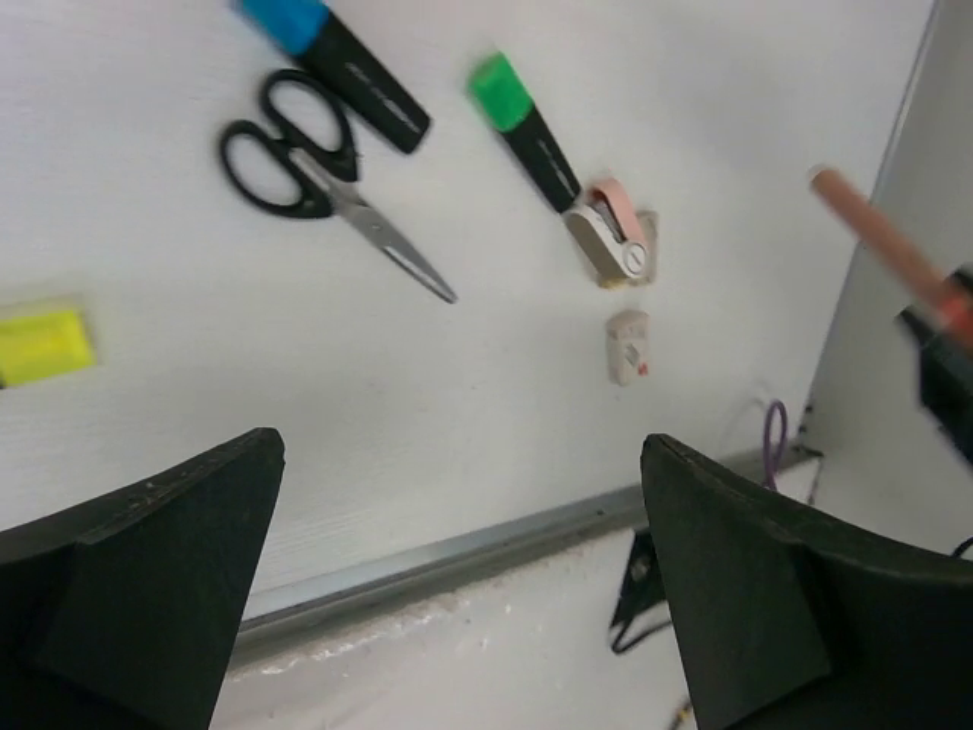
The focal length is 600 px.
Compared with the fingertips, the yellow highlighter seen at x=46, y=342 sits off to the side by 169 millimeters left.
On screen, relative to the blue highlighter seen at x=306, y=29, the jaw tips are lower.
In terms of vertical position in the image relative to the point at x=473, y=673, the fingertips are further up.
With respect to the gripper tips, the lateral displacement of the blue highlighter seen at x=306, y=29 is 70 millimeters left.
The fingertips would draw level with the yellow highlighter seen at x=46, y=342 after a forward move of 76 millimeters.
